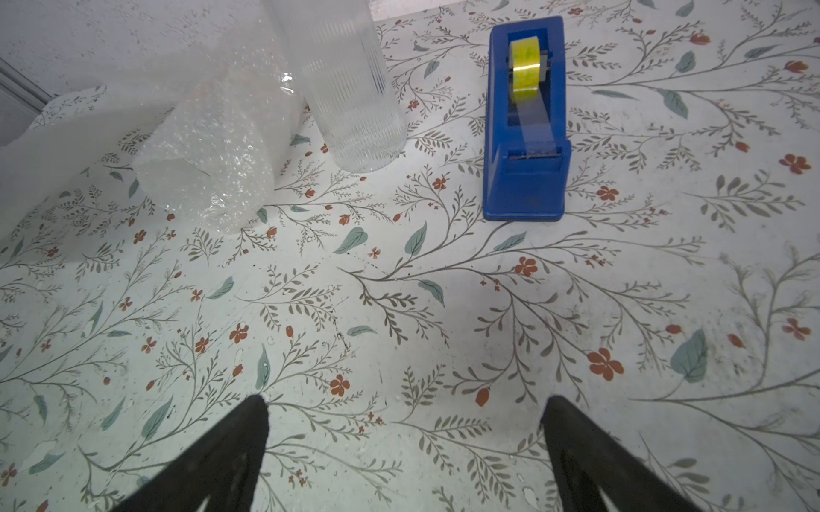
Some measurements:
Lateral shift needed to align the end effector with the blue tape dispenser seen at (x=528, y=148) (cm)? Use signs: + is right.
7.7
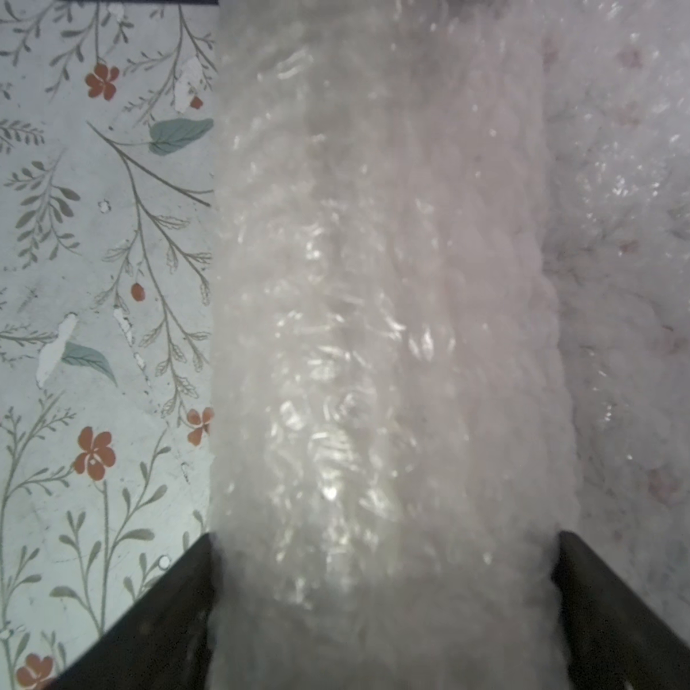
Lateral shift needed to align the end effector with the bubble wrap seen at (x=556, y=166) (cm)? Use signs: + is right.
7.1
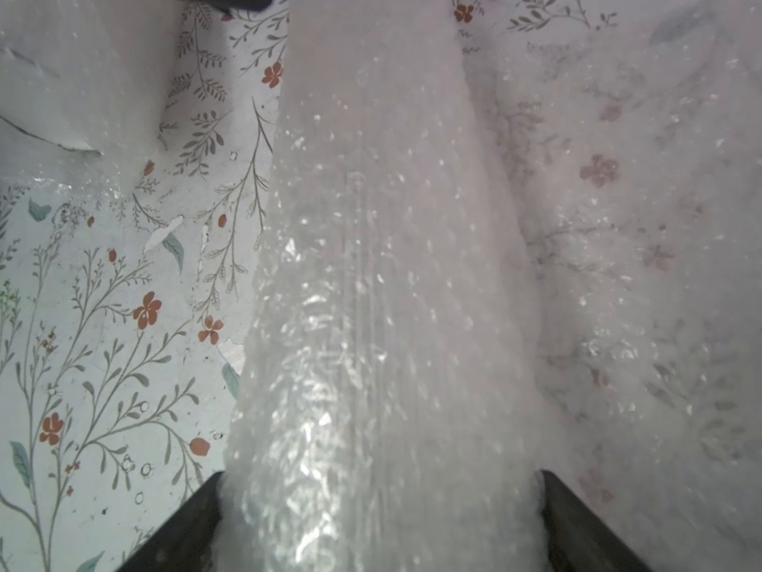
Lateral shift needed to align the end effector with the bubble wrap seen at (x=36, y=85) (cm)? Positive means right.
-18.9
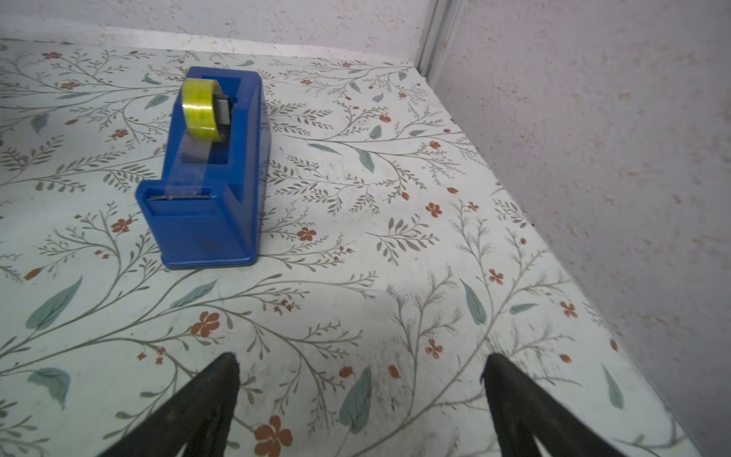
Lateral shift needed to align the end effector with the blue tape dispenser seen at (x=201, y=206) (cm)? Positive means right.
-9.5
